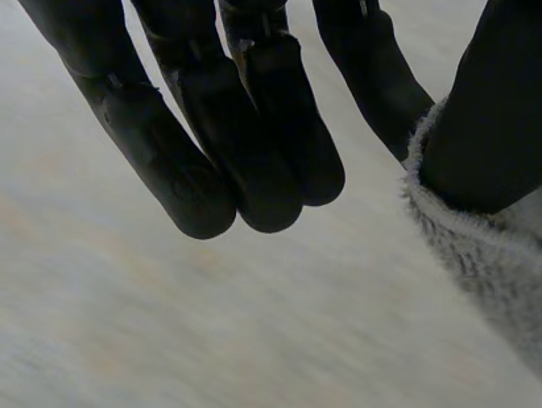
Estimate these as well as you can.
Input: What's the spatial distance between the point at (12,310) and the point at (125,273)?
[1] 1.7 in
[2] 4.2 in
[3] 2.7 in
[4] 1.1 in
Output: 2
Input: From where this photo was taken, how far away is the point at (58,130)?
[1] 41.5 in
[2] 20.9 in
Output: 2
Input: From where this photo was taken, how far away is the point at (37,213)?
[1] 10.3 in
[2] 5.2 in
[3] 40.6 in
[4] 20.4 in
Output: 4
Input: How long would a straight line from the point at (58,130) to the point at (75,320) be?
[1] 7.3 in
[2] 4.5 in
[3] 2.8 in
Output: 1
Input: Would the point at (416,19) be farther from the viewpoint than the point at (12,310)?
[1] Yes
[2] No
Output: 1
Input: depth from camera for the point at (385,219)
[1] 36.2 in
[2] 21.2 in
Output: 2
Input: Please report the distance between the lens and the point at (125,273).
[1] 37.7 in
[2] 20.4 in
Output: 2
Input: Estimate how far the point at (385,219) lies from the point at (37,213) in the physical scene.
[1] 4.8 in
[2] 2.8 in
[3] 8.0 in
[4] 13.5 in
Output: 4
